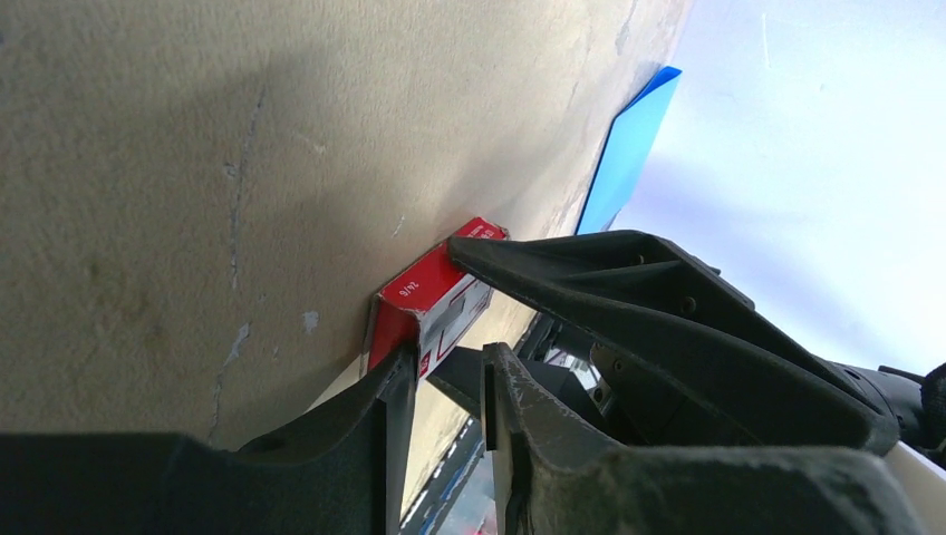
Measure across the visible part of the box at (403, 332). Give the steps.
Physical span ≈ 4.7 cm
Opposite edges: (361, 375), (463, 273)
Span in the image = √((463 − 361)² + (375 − 273)²) = 144 px
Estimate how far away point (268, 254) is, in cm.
9.2
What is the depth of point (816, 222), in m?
0.611
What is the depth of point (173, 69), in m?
0.062
